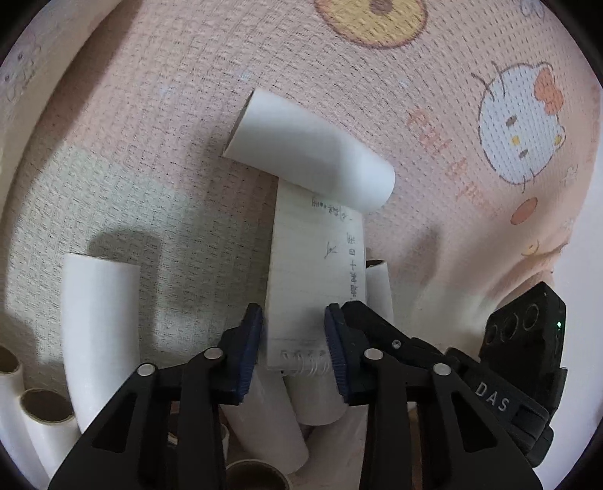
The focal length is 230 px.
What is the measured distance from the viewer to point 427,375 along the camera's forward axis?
0.211 feet

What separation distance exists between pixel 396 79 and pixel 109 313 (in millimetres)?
200

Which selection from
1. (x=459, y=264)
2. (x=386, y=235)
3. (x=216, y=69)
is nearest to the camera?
(x=216, y=69)

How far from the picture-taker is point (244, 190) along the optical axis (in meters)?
0.14

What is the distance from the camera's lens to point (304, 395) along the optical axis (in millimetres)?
132

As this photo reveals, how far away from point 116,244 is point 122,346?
6.2 centimetres

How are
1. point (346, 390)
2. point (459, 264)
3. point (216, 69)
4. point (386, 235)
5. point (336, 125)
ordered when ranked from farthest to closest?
point (459, 264), point (386, 235), point (336, 125), point (216, 69), point (346, 390)

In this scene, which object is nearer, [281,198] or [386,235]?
[281,198]

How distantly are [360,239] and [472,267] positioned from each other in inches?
10.61

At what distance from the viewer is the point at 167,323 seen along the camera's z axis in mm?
118

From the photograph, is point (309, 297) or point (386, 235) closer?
point (309, 297)

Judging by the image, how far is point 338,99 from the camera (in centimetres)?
11.9

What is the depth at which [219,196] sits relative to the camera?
0.446ft

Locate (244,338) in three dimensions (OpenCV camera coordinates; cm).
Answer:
(-2.1, 3.6, 8.7)

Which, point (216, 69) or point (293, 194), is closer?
point (216, 69)

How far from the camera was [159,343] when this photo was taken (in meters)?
0.11

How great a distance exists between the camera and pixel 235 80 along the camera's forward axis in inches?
4.00

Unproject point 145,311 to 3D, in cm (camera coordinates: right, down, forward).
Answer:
(-8.9, 3.7, 11.1)

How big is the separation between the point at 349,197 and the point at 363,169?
22mm

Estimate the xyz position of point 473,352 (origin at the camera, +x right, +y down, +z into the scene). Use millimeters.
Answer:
(447, 261, 413)

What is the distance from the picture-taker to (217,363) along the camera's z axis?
2.76 inches

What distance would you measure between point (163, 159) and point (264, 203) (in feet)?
0.24
